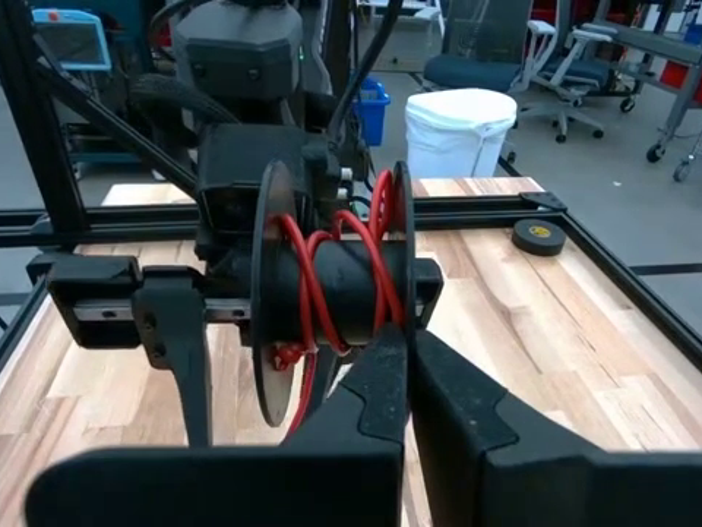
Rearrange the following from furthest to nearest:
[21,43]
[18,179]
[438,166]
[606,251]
1. [18,179]
2. [438,166]
3. [606,251]
4. [21,43]

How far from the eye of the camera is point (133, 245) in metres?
0.659

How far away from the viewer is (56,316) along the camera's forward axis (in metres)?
0.536

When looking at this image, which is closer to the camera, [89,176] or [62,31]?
[62,31]

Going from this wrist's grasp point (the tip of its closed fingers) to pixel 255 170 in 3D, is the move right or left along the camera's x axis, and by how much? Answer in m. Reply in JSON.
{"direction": "left", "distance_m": 0.052}

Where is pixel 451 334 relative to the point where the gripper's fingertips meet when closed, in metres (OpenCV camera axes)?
(0.101, 0.062, 0.430)

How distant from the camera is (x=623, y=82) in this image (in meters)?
3.957

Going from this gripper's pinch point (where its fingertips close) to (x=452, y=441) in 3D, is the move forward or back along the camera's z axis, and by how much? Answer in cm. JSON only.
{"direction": "back", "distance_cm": 3.8}

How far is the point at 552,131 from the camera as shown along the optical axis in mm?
3502

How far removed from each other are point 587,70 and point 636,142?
25.40 inches

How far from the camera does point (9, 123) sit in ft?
9.926

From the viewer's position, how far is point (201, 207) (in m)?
0.201

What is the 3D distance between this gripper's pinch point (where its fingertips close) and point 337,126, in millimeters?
219

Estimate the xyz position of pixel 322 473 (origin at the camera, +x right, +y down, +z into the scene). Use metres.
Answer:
(-0.002, 0.016, 0.035)

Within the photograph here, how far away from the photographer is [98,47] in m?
2.049

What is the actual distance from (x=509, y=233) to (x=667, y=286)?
1648mm

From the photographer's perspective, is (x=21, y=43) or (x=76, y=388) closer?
(x=76, y=388)

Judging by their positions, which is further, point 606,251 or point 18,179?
point 18,179

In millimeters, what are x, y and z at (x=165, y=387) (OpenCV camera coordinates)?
(-179, 120, 461)

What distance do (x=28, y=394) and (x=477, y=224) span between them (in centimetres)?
60.8

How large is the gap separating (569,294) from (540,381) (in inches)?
6.75

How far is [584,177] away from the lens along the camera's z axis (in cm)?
283.2

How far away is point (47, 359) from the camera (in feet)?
1.591

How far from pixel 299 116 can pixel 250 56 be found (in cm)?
4.5

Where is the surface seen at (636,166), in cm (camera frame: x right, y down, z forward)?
(186.3, -63.3, 301.6)

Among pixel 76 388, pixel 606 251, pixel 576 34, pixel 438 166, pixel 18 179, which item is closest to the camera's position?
pixel 76 388

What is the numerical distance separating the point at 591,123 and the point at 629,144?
1.041 feet
